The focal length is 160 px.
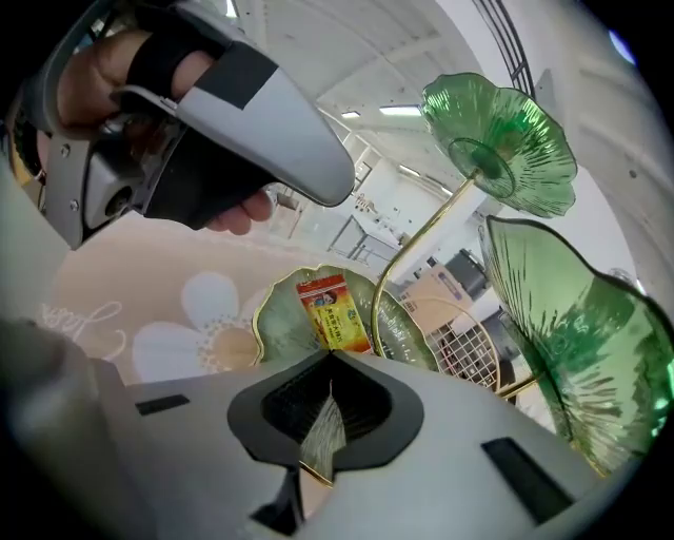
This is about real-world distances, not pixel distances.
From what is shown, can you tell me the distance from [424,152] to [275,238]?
4.832 meters

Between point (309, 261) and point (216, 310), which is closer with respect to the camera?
point (216, 310)

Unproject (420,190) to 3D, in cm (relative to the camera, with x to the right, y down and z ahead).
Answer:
(342.7, -318.3, 546.1)

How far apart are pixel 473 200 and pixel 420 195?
4820 mm

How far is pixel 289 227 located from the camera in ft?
6.918

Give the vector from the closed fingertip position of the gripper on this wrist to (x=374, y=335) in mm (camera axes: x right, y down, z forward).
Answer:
(50, 16, 53)

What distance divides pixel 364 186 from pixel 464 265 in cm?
598.6

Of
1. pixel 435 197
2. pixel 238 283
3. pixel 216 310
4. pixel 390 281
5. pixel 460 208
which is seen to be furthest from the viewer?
pixel 435 197

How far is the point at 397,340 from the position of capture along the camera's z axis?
0.686 ft

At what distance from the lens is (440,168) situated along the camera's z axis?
337.5 centimetres

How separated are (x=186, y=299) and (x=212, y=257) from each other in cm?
6.4

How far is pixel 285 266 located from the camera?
0.241 meters

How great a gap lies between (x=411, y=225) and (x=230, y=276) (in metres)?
6.531

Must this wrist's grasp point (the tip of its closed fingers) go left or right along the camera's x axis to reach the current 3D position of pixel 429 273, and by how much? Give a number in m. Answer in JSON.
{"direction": "right", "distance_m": 1.142}

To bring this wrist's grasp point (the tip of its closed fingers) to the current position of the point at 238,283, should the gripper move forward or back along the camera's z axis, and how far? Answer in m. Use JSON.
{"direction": "forward", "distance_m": 0.066}

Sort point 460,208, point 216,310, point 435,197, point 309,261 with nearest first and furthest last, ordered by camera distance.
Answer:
point 216,310 → point 309,261 → point 460,208 → point 435,197

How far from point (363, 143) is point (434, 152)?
10.995 ft

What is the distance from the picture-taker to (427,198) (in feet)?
17.268

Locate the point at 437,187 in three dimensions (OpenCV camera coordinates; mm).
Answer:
(3415, -2760, 4366)

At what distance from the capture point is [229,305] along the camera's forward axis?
0.482ft

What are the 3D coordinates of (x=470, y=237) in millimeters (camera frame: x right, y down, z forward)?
(4126, -1002, 3920)

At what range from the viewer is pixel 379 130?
351.6 centimetres

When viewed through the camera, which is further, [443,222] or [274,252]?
[443,222]

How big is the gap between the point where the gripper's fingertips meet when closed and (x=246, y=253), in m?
0.176

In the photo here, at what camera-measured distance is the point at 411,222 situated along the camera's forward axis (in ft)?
18.635

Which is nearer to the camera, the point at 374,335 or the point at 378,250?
the point at 374,335

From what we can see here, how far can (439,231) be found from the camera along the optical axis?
1.743 meters
